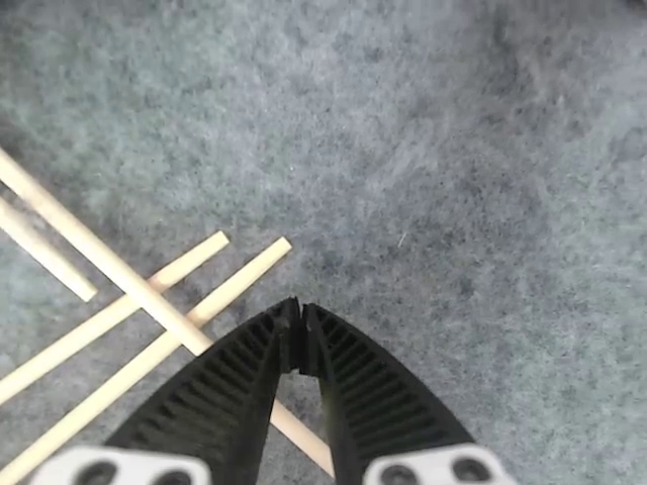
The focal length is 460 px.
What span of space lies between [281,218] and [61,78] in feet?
0.241

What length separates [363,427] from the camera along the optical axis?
0.085m

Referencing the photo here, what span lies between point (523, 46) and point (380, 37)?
4.7 centimetres

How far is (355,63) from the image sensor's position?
141 millimetres

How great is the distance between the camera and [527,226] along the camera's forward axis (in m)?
0.152

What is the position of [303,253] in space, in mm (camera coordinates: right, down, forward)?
(-5, 5, 143)

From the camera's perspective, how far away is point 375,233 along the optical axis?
0.145m

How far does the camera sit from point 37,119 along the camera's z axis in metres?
0.130

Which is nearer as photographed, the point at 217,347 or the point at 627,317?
the point at 217,347

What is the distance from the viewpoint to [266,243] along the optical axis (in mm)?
140

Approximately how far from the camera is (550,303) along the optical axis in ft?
0.510

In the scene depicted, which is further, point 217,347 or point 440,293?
point 440,293

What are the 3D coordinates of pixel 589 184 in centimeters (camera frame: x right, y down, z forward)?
(9.0, -1.8, 15.4)

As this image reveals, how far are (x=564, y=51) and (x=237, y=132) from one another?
4.28 inches

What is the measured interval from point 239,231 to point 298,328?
0.035 metres

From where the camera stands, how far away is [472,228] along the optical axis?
5.90 inches
